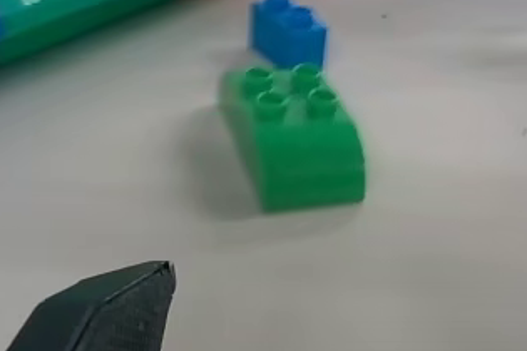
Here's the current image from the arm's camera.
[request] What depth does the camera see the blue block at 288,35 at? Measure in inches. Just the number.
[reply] 9.7
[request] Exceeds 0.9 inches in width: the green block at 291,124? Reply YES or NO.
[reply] YES
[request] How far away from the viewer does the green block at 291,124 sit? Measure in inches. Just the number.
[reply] 7.6
